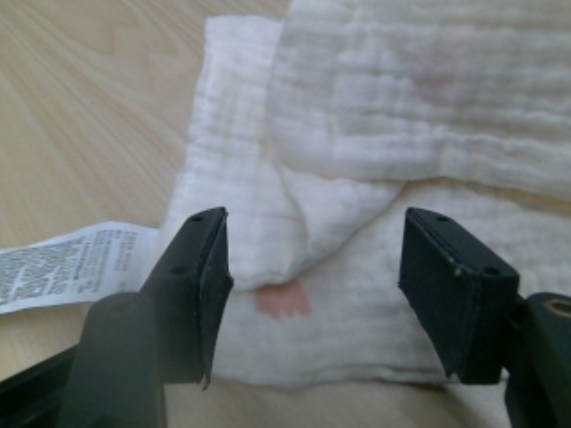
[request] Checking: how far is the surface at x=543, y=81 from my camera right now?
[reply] approx. 10.7 cm
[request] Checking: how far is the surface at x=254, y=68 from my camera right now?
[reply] approx. 14.9 cm
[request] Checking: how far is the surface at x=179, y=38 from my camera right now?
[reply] approx. 19.1 cm
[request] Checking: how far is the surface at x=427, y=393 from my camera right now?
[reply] approx. 10.3 cm
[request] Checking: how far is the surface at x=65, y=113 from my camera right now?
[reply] approx. 17.8 cm
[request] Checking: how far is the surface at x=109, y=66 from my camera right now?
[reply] approx. 18.9 cm
